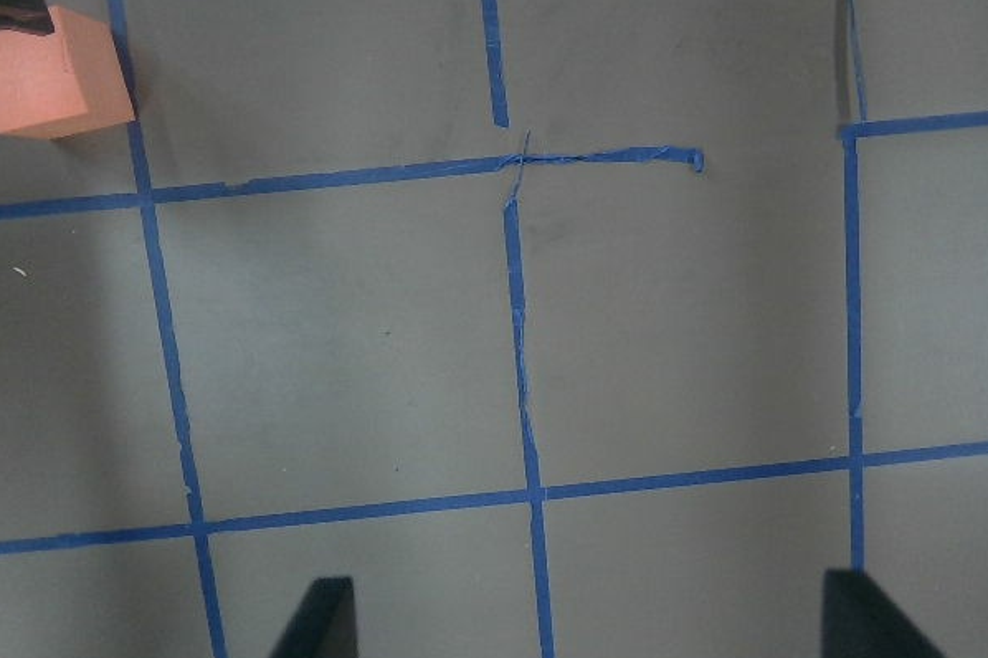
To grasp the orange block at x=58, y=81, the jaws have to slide left.
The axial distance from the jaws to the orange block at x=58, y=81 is 30.2 centimetres.
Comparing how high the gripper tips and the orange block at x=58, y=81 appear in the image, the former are lower.
